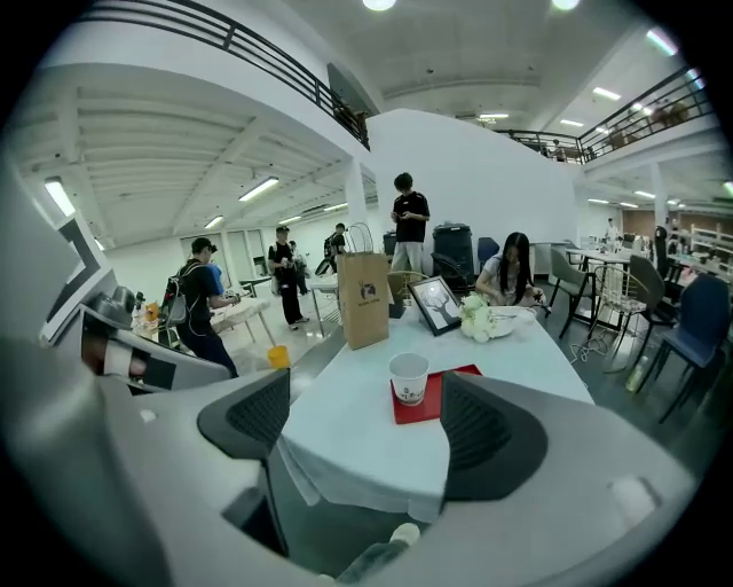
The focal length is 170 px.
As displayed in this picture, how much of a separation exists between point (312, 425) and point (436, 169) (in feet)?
11.78

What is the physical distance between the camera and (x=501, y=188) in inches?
86.46

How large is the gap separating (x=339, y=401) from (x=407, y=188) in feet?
7.40

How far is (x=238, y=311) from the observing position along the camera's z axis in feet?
5.54

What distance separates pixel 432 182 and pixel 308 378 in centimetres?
339.3

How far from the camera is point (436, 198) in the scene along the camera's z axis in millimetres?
2712

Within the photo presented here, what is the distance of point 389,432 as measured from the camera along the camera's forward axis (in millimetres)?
247

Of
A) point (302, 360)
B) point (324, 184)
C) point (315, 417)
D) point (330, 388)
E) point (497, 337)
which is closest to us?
point (315, 417)

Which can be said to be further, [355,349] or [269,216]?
[269,216]

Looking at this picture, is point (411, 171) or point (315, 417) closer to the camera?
point (315, 417)

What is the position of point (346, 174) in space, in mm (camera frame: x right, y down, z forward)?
(-320, -1959, 2623)

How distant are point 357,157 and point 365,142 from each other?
87.8 cm

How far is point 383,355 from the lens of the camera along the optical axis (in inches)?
18.22

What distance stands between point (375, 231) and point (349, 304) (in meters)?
4.06

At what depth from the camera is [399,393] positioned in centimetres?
29.0

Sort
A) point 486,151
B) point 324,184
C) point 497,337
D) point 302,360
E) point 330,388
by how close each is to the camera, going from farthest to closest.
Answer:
point 324,184
point 486,151
point 302,360
point 497,337
point 330,388

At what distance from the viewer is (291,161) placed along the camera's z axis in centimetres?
254.6

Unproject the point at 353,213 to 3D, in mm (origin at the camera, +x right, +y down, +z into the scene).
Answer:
(-203, -1292, 2789)

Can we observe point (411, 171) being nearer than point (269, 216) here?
Yes

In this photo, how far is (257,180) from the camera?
9.448 ft

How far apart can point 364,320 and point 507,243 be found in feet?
4.30

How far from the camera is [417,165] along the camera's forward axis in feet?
8.89

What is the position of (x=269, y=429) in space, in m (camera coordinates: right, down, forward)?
(-0.045, 0.065, 0.062)
